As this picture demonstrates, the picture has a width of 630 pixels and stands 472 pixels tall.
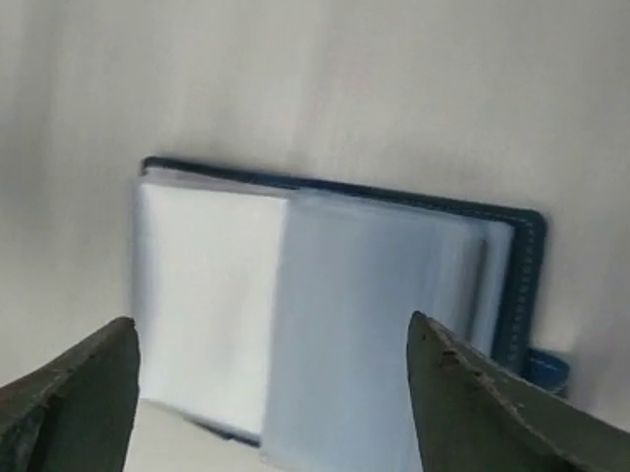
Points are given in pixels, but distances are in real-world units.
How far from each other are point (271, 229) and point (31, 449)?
0.542 feet

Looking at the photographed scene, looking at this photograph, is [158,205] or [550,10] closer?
[550,10]

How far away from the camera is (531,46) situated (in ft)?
0.63

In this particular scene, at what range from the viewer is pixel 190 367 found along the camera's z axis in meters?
0.27

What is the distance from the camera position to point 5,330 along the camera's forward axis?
33.2cm

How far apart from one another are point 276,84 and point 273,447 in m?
0.13

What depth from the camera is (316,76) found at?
0.752 feet

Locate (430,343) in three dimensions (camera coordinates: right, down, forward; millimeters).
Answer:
(22, 21, 129)

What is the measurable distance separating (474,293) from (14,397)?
0.14 m

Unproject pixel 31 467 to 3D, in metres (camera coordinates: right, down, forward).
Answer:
(-0.036, 0.029, 0.082)

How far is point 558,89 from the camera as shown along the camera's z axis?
0.19m

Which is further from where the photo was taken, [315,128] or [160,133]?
[160,133]

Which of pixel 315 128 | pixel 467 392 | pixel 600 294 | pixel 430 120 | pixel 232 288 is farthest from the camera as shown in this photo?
pixel 232 288

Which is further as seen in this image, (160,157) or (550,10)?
(160,157)

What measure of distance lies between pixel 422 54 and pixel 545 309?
0.09 meters

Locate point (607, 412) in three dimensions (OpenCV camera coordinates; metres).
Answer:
(0.083, 0.050, 0.188)

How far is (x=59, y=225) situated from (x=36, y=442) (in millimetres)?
239

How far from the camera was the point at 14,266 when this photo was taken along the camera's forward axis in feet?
1.06

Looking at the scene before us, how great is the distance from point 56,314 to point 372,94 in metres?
0.19

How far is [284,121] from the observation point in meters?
0.24

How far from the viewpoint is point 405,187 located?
21.4cm

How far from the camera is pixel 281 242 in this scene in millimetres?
241

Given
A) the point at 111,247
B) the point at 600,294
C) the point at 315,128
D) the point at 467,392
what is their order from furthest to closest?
1. the point at 111,247
2. the point at 315,128
3. the point at 600,294
4. the point at 467,392
